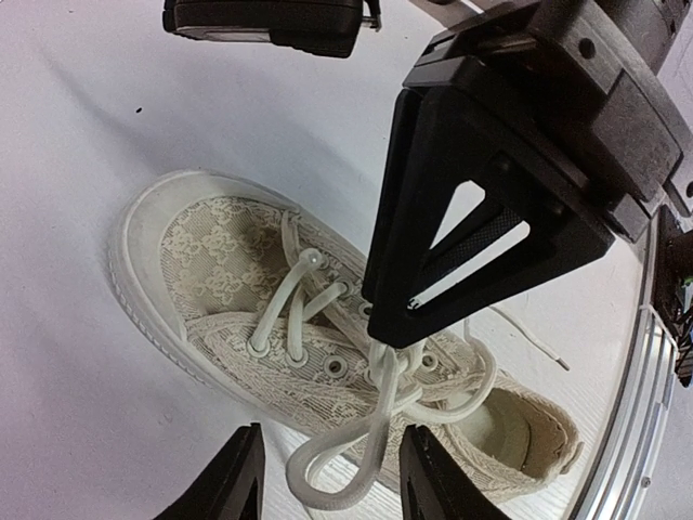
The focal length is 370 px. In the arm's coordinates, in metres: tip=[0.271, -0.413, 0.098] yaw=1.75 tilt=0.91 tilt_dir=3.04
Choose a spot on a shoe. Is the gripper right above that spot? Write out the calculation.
Shoe: at (212, 251)
Going straight down, the gripper lands at: (332, 438)
Offset right in the picture ≈ -0.041 m
Offset up in the picture ≈ 0.073 m
Picture right, in the arm's axes = (cos(yaw), sin(yaw)) = (cos(1.75), sin(1.75)) = (-0.178, 0.984)
Picture up, in the arm's axes = (-sin(yaw), cos(yaw)) = (-0.984, -0.178)
Move = offset right · picture right + offset up · picture up = -0.041 · (-0.178, 0.984) + 0.073 · (-0.984, -0.178) = (-0.065, -0.053) m
Target = tip + move = (0.271, -0.413) + (-0.065, -0.053) = (0.206, -0.466) m
Distance to move = √((-0.065)² + (-0.053)²) = 0.084 m
Lined up (within 0.02 m)? 0.084 ≥ 0.02, so no
